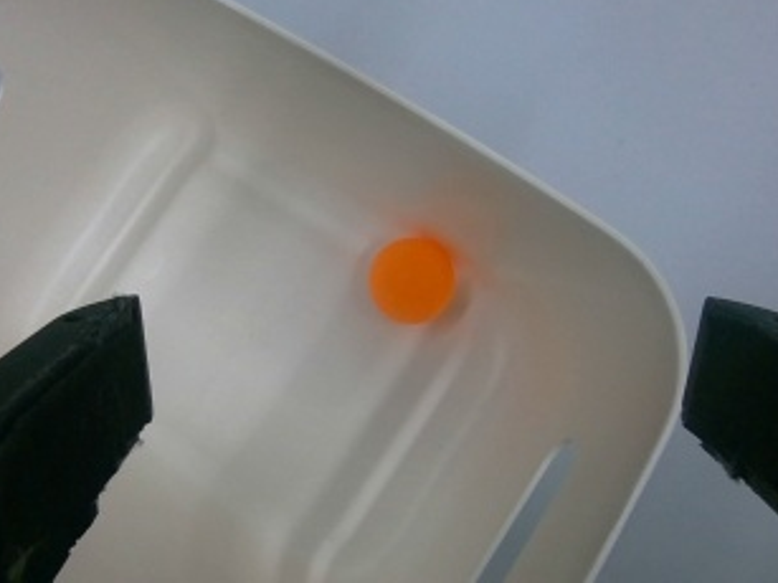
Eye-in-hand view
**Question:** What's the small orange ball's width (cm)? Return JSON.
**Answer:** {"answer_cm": 3.8}

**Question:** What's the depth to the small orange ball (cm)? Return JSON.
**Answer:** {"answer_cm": 25.3}

